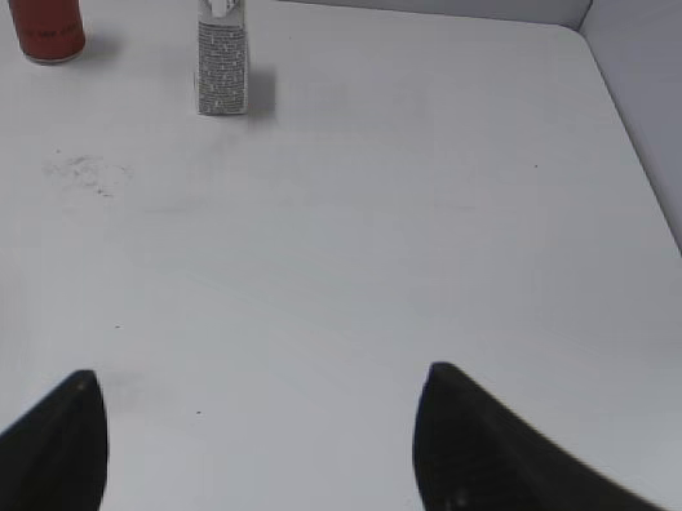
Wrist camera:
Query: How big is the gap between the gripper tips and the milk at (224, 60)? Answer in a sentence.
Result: The gap from the gripper tips to the milk at (224, 60) is around 41.1 centimeters.
